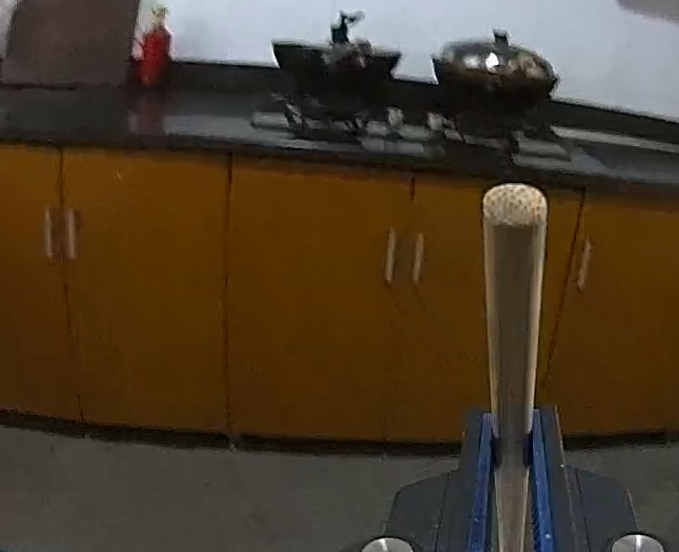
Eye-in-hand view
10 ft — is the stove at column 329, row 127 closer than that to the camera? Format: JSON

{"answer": true}

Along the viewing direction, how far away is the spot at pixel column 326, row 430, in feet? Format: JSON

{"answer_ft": 5.1}

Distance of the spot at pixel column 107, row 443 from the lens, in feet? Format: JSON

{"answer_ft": 5.1}

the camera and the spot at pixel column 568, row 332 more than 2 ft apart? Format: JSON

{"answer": true}

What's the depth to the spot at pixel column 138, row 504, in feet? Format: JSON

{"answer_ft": 4.5}

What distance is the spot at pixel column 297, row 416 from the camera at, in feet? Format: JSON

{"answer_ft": 5.0}

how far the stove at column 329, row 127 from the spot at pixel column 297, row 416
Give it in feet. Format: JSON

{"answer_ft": 2.2}

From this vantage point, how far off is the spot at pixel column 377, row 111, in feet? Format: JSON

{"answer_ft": 5.0}

